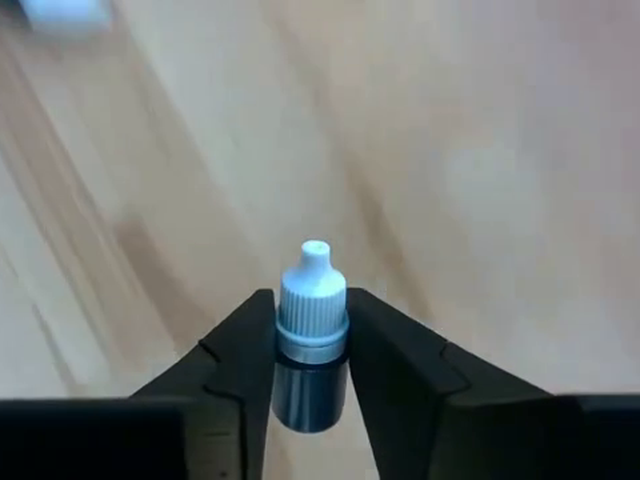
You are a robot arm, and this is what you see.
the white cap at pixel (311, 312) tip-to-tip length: 0.028 m
